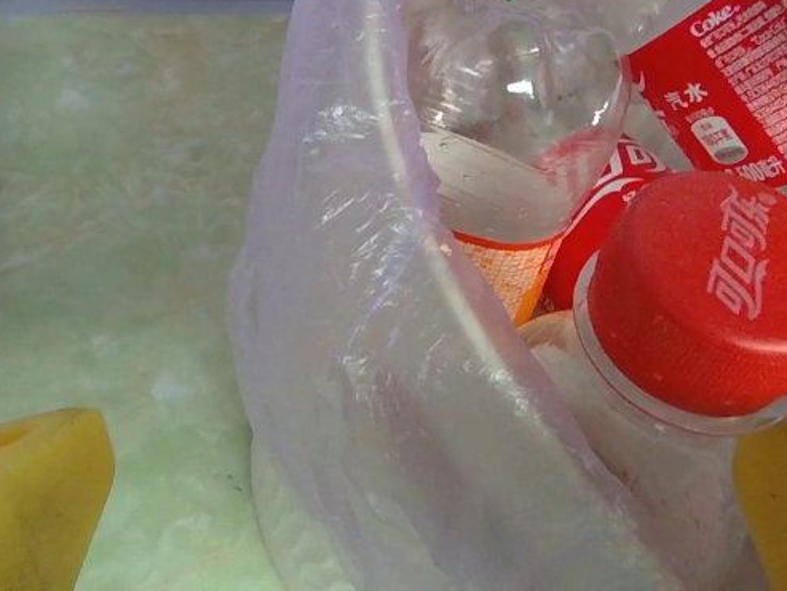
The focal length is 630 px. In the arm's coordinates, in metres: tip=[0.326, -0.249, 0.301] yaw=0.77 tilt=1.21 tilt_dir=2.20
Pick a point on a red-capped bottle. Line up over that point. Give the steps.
Red-capped bottle: pixel (717, 288)
Where the gripper would land: (420, 403)
Error right in the picture: about 0.023 m
Error up in the picture: about 0.002 m
Picture right, in the arm's axes = (cos(yaw), sin(yaw)) = (cos(0.77), sin(0.77)) = (0.718, 0.696)
Picture up, in the arm's axes = (-sin(yaw), cos(yaw)) = (-0.696, 0.718)
Move = error right * picture right + error up * picture up = 0.023 * (0.718, 0.696) + 0.002 * (-0.696, 0.718) = (0.015, 0.017) m
Goal = tip + move = (0.326, -0.249) + (0.015, 0.017) = (0.341, -0.232) m
Distance to move = sqrt(0.015^2 + 0.017^2) = 0.023 m
Lined up before moving (within 0.02 m)? 0.023 >= 0.02, so no
